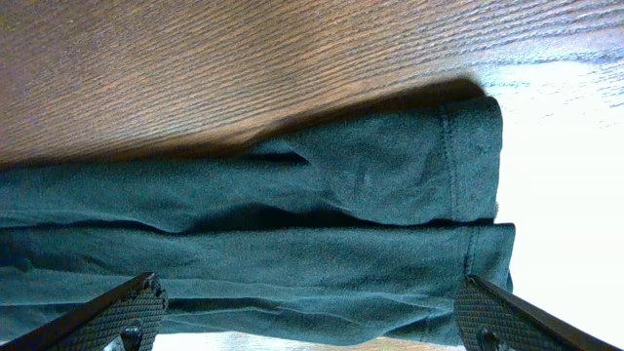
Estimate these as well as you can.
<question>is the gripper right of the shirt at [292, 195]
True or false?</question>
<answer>true</answer>
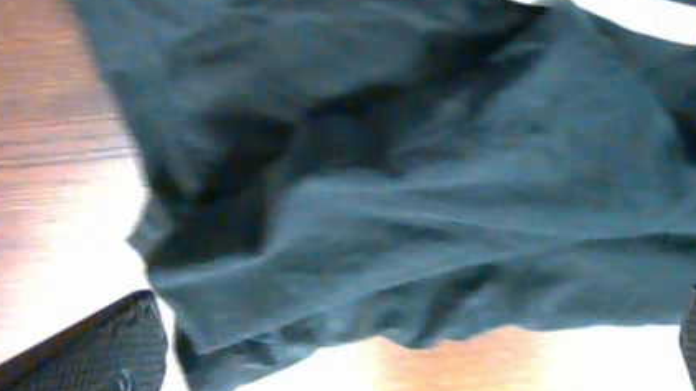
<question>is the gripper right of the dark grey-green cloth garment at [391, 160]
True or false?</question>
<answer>true</answer>
